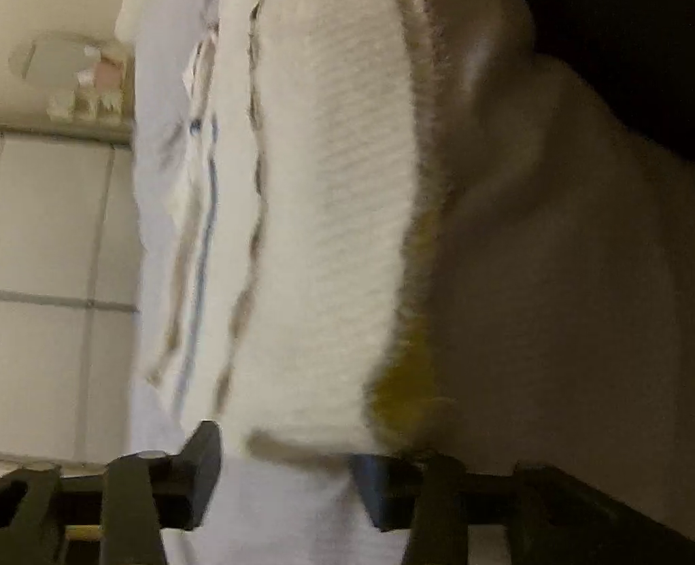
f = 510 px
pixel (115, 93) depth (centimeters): 196
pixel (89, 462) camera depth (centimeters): 188
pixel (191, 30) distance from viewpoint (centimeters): 73
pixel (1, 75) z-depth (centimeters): 179
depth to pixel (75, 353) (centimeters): 200
